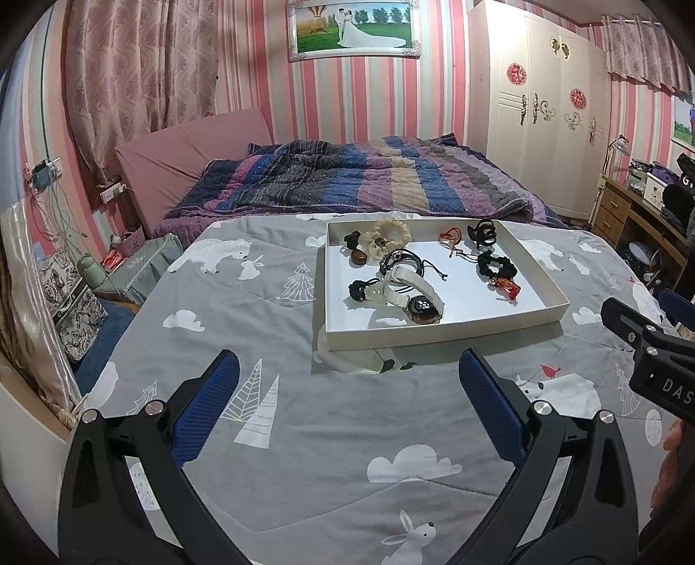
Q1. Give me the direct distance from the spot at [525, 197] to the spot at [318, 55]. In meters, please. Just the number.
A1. 2.45

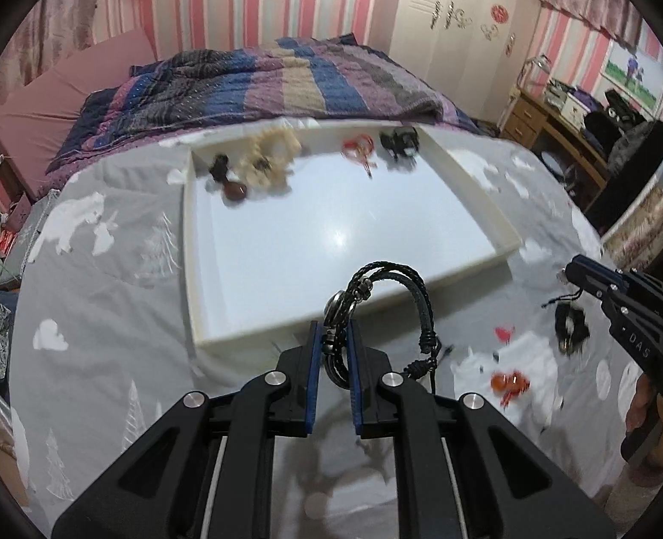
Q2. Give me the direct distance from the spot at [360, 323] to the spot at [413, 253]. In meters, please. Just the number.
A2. 0.09

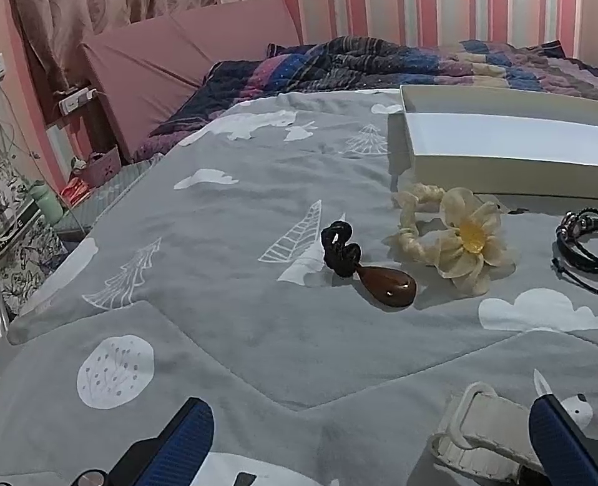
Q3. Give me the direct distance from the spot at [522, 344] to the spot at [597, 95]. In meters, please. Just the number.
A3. 1.67

